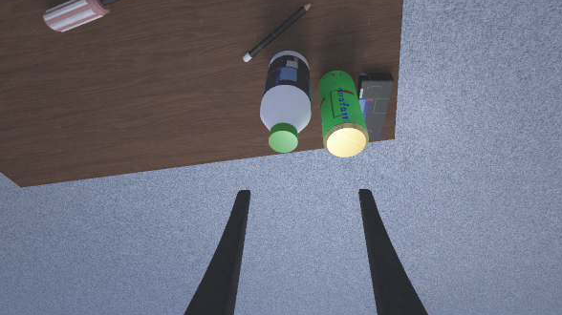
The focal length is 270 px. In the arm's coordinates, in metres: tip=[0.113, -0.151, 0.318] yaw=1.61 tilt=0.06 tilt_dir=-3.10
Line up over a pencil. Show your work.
Pencil: pixel (277, 31)
Spot straight below the gripper: (303, 15)
Offset right in the picture ≈ -0.034 m
Offset up in the picture ≈ -0.018 m
Picture right, in the arm's axes = (cos(yaw), sin(yaw)) = (cos(1.61), sin(1.61)) = (-0.039, 0.999)
Picture up, in the arm's axes = (-sin(yaw), cos(yaw)) = (-0.999, -0.039)
Move = offset right × picture right + offset up × picture up = -0.034 × (-0.039, 0.999) + (-0.018) × (-0.999, -0.039) = (0.019, -0.033) m
Target = tip + move = (0.113, -0.151) + (0.019, -0.033) = (0.132, -0.184) m
Distance to move = √(0.019² + (-0.033)²) = 0.038 m
Already lined up (within 0.02 m)? 0.038 ≥ 0.02, so no
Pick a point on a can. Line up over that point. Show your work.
Can: pixel (341, 115)
Spot straight below the gripper: (303, 15)
Offset right in the picture ≈ 0.043 m
Offset up in the picture ≈ -0.075 m
Picture right, in the arm's axes = (cos(yaw), sin(yaw)) = (cos(1.61), sin(1.61)) = (-0.039, 0.999)
Picture up, in the arm's axes = (-sin(yaw), cos(yaw)) = (-0.999, -0.039)
Move = offset right × picture right + offset up × picture up = 0.043 × (-0.039, 0.999) + (-0.075) × (-0.999, -0.039) = (0.073, 0.046) m
Target = tip + move = (0.113, -0.151) + (0.073, 0.046) = (0.186, -0.105) m
Distance to move = √(0.073² + 0.046²) = 0.086 m
Already lined up (within 0.02 m)? 0.086 ≥ 0.02, so no
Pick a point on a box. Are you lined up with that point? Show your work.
Box: pixel (375, 100)
Spot straight below the gripper: (303, 15)
Offset right in the picture ≈ 0.106 m
Offset up in the picture ≈ -0.114 m
Picture right, in the arm's axes = (cos(yaw), sin(yaw)) = (cos(1.61), sin(1.61)) = (-0.039, 0.999)
Picture up, in the arm's axes = (-sin(yaw), cos(yaw)) = (-0.999, -0.039)
Move = offset right × picture right + offset up × picture up = 0.106 × (-0.039, 0.999) + (-0.114) × (-0.999, -0.039) = (0.110, 0.110) m
Target = tip + move = (0.113, -0.151) + (0.110, 0.110) = (0.223, -0.041) m
Distance to move = √(0.110² + 0.110²) = 0.156 m
Lined up (within 0.02 m)? 0.156 ≥ 0.02, so no
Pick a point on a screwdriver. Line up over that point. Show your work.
Screwdriver: pixel (84, 9)
Spot straight below the gripper: (303, 15)
Offset right in the picture ≈ -0.257 m
Offset up in the picture ≈ 0.015 m
Picture right, in the arm's axes = (cos(yaw), sin(yaw)) = (cos(1.61), sin(1.61)) = (-0.039, 0.999)
Picture up, in the arm's axes = (-sin(yaw), cos(yaw)) = (-0.999, -0.039)
Move = offset right × picture right + offset up × picture up = -0.257 × (-0.039, 0.999) + 0.015 × (-0.999, -0.039) = (-0.005, -0.257) m
Target = tip + move = (0.113, -0.151) + (-0.005, -0.257) = (0.108, -0.408) m
Distance to move = √((-0.005)² + (-0.257)²) = 0.257 m
Already lined up (within 0.02 m)? 0.257 ≥ 0.02, so no
